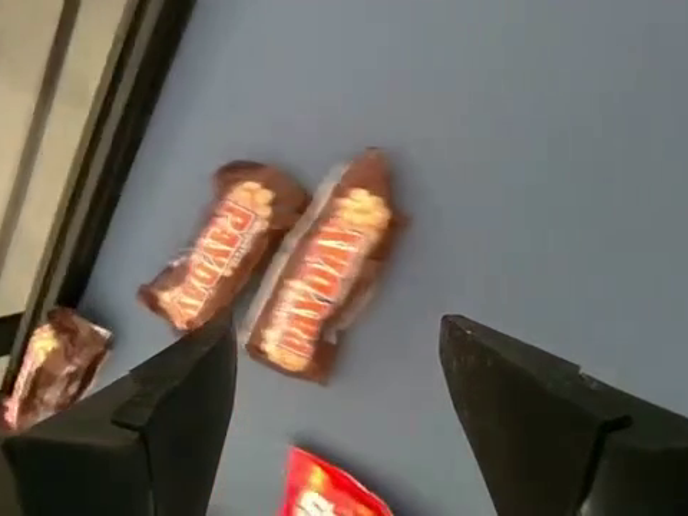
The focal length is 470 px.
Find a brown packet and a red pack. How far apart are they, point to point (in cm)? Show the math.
Brown packet: pixel (261, 199), depth: about 18.4 cm
Red pack: pixel (326, 493), depth: about 20.0 cm
Gap across the image: about 12.7 cm
Depth gap = 20.0 - 18.4 = 1.6 cm
Distance = sqrt(gap across the image^2 + depth gap^2) = sqrt(12.7^2 + 1.6^2) = 12.8 cm
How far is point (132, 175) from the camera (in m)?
0.233
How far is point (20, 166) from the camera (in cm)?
150.7
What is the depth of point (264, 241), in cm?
18.6
